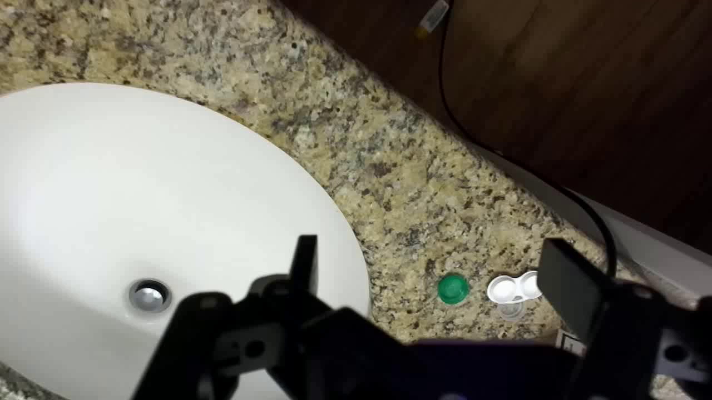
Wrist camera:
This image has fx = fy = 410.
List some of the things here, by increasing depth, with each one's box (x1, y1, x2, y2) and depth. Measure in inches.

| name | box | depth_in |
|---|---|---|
| white sink | [0, 83, 369, 400] | 14.2 |
| white contact lens case | [487, 271, 542, 304] | 18.5 |

